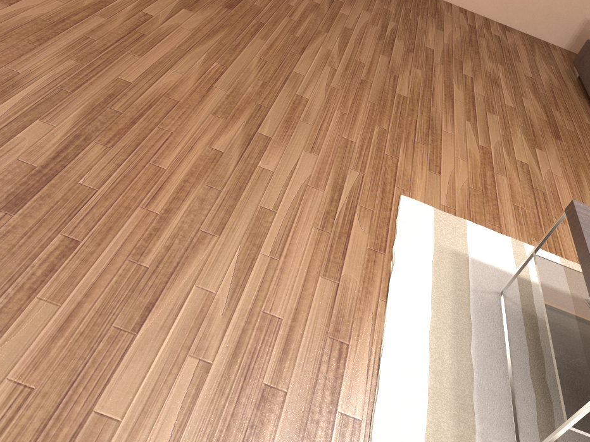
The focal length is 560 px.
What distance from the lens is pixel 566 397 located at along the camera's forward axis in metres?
1.77

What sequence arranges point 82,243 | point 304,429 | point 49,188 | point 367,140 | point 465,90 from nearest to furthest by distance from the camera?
point 304,429 < point 82,243 < point 49,188 < point 367,140 < point 465,90

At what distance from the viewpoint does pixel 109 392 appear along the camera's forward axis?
162 centimetres

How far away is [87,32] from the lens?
3.17 metres

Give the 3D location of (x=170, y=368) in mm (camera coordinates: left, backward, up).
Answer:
(386, -1740, -459)

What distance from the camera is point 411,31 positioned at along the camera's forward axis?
492cm

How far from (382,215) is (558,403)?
1.09 m

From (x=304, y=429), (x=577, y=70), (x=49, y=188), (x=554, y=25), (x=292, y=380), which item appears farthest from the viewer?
(x=554, y=25)

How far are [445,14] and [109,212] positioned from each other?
4.61 metres

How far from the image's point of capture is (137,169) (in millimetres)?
2406

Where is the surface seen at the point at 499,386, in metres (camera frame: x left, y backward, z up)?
(-0.77, -2.09, -0.62)

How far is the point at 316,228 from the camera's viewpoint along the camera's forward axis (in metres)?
2.47

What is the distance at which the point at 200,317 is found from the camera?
192 centimetres

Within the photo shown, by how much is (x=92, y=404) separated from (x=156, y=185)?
1.03 m

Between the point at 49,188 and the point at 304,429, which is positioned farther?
the point at 49,188

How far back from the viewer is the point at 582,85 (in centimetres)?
526

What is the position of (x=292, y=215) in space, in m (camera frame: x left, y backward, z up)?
(0.01, -2.49, 0.02)

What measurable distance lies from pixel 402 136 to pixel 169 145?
1463mm

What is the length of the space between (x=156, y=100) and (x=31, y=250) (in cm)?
119

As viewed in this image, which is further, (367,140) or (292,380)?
(367,140)

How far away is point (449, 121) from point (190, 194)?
2073mm

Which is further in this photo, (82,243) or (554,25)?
(554,25)

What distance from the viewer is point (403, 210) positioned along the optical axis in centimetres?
277
